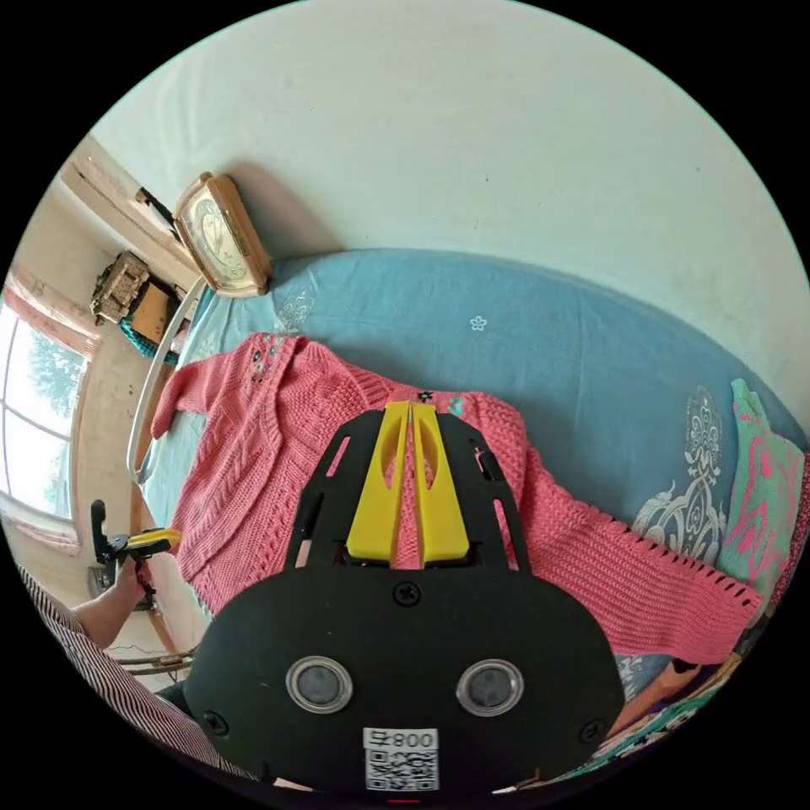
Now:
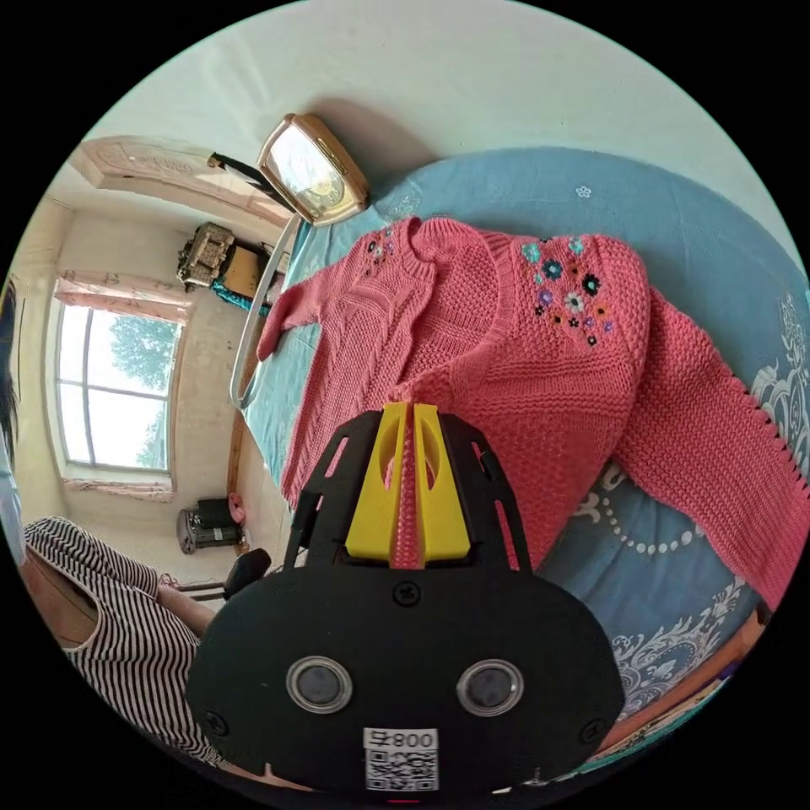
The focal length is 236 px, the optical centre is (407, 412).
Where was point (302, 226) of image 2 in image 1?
[206, 292]
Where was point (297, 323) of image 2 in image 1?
[189, 409]
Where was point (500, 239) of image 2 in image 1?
[377, 386]
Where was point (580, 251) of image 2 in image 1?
[454, 414]
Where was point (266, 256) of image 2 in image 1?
[176, 301]
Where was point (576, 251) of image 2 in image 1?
[450, 415]
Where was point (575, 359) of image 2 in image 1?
hidden
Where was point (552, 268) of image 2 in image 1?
hidden
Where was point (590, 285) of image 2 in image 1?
hidden
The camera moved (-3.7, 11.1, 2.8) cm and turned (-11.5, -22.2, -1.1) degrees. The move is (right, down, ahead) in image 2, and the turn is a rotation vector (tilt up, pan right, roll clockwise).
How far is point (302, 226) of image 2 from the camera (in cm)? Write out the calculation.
In image 1: (206, 292)
Lens distortion: too large to triangulate
Depth ≈ 60.3 cm
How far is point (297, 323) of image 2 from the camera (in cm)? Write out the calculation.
In image 1: (189, 409)
Lens distortion: too large to triangulate
Depth ≈ 52.0 cm
